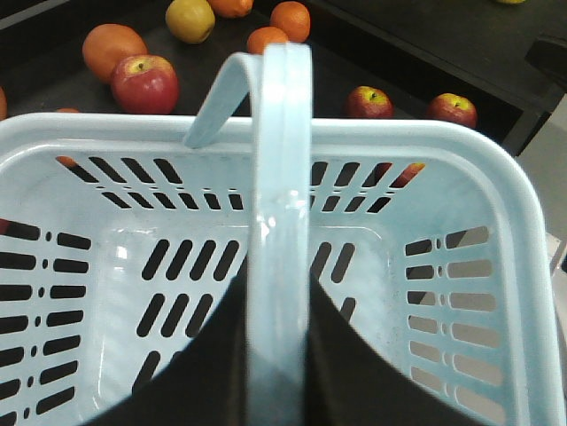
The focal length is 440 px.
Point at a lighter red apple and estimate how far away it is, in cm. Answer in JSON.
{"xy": [144, 83], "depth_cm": 60.0}
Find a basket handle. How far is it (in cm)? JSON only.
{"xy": [276, 75], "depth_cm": 10.2}
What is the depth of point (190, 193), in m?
0.289
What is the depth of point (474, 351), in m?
0.223
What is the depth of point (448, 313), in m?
0.253
